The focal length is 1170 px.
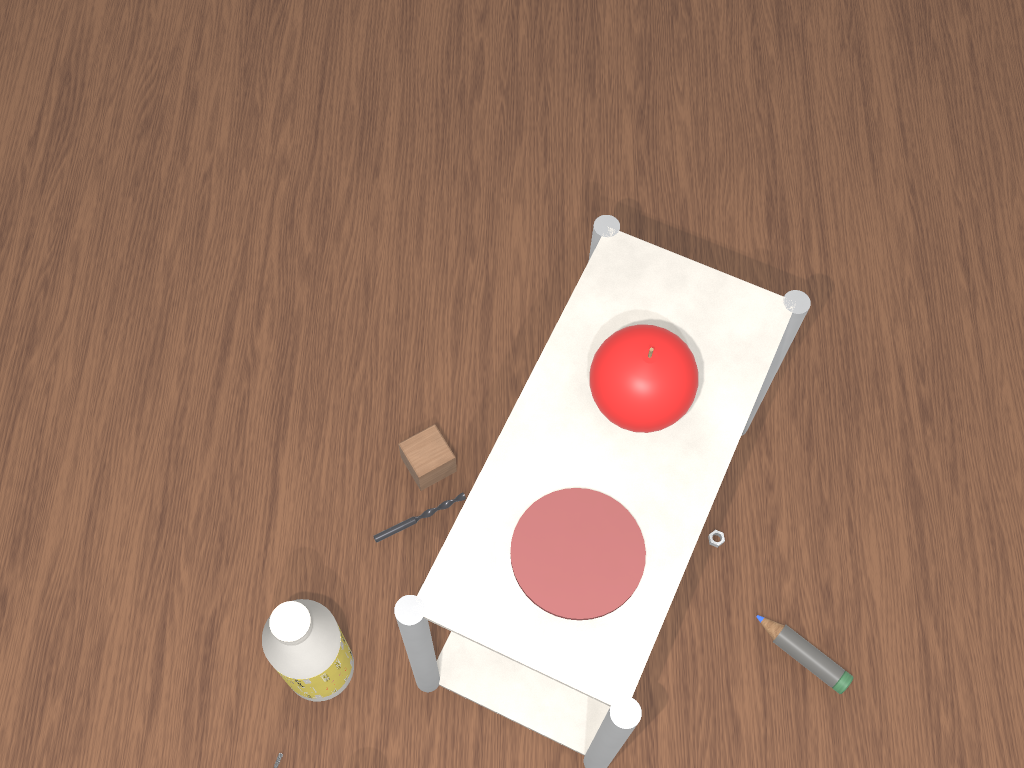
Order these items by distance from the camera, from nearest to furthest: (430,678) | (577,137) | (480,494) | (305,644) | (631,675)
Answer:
(631,675) → (480,494) → (305,644) → (430,678) → (577,137)

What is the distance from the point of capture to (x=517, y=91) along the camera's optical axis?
4.146 feet

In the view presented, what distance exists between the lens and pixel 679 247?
3.882 ft

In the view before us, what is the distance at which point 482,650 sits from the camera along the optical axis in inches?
39.49

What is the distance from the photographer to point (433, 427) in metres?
1.055

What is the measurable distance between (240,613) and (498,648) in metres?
0.340

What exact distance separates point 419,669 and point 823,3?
883 millimetres

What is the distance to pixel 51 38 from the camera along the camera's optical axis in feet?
4.217

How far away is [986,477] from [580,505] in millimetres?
480

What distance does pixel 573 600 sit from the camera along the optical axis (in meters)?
0.778

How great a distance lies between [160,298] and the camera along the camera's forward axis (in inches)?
45.26

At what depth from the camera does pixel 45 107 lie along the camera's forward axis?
49.04 inches

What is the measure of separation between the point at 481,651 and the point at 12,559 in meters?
0.425

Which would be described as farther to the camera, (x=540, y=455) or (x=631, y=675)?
(x=540, y=455)

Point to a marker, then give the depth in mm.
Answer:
(807, 655), 992 mm

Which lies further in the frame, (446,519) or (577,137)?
(577,137)

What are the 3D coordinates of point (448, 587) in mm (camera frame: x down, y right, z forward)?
(137, -43, 785)

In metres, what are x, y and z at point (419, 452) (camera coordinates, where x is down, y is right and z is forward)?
(0.061, -0.083, 1.044)
